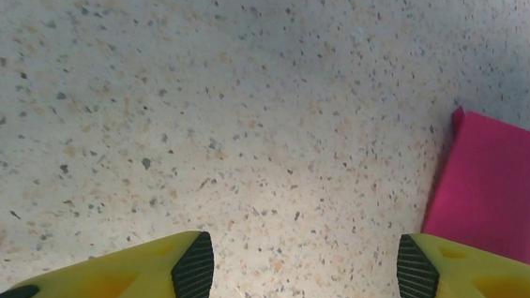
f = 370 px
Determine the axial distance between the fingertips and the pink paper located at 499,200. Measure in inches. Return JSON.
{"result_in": 4.1}
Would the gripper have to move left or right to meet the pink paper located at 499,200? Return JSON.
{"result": "right"}
